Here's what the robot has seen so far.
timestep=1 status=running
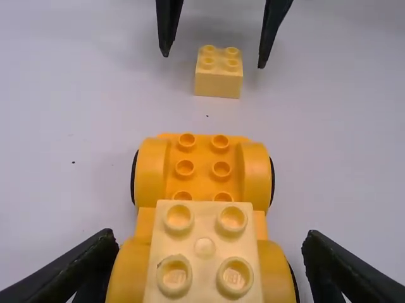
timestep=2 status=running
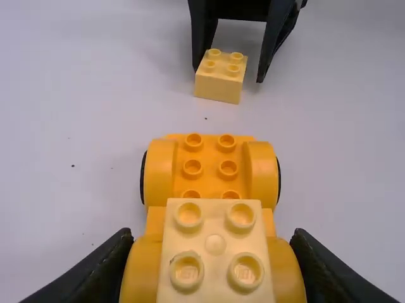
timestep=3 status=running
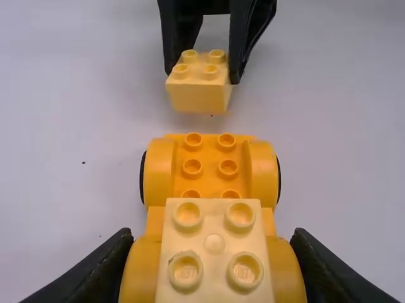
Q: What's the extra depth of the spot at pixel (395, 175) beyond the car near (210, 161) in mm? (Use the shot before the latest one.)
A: 30 millimetres
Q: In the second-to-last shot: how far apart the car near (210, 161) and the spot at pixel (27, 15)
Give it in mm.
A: 267 millimetres
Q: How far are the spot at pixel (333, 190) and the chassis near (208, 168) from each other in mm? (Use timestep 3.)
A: 69 millimetres
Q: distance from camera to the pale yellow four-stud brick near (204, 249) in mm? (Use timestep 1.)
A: 72 millimetres
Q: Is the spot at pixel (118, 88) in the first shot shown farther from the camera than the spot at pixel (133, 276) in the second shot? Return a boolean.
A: true
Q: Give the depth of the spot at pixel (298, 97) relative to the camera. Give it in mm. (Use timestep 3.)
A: 179 millimetres
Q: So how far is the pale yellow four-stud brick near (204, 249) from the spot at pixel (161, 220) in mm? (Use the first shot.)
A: 16 millimetres
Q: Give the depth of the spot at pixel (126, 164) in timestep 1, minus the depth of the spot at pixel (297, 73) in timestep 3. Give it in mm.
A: -61 millimetres
